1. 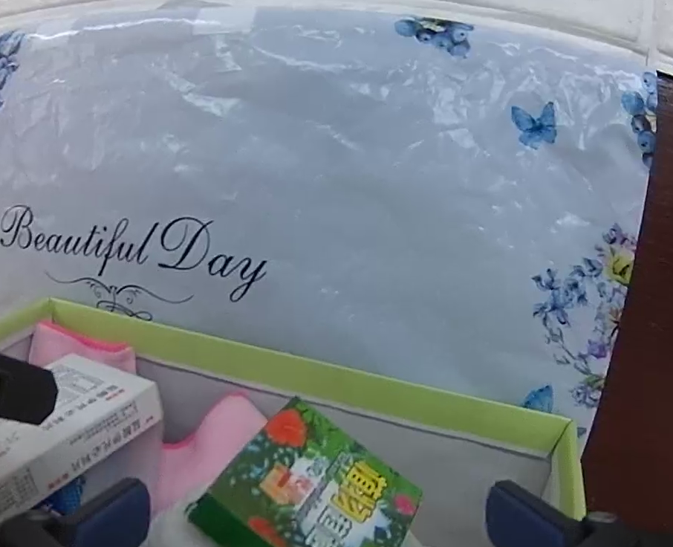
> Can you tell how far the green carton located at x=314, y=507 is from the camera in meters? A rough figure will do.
Roughly 0.16 m.
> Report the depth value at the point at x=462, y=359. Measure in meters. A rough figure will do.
Roughly 0.23 m.
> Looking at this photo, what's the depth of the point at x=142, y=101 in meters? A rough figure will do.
Roughly 0.25 m.
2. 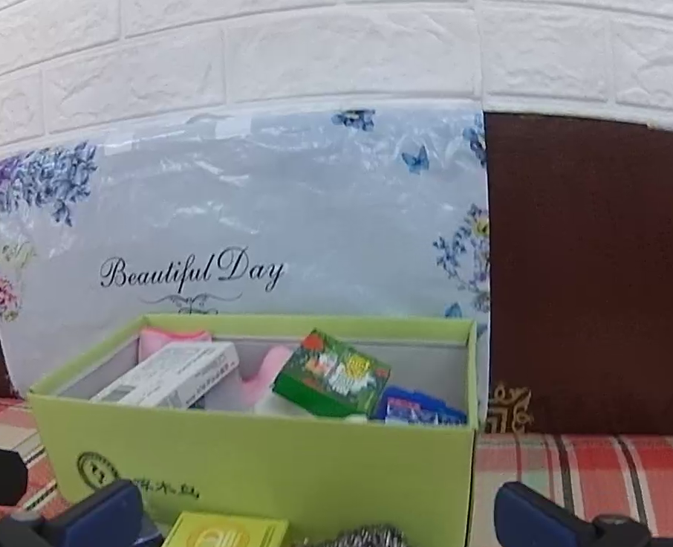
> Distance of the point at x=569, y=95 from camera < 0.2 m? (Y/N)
N.
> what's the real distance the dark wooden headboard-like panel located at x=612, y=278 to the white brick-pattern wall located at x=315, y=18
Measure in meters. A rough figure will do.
Roughly 0.30 m.
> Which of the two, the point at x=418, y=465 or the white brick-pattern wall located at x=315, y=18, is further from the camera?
The white brick-pattern wall located at x=315, y=18.
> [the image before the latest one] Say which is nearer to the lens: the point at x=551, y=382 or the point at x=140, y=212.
The point at x=551, y=382.
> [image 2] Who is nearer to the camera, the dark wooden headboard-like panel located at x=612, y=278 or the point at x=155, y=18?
The dark wooden headboard-like panel located at x=612, y=278.
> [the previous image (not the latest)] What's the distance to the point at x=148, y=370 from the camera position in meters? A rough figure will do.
Roughly 0.27 m.
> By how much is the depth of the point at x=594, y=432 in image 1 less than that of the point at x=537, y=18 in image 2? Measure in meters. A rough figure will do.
0.15 m.
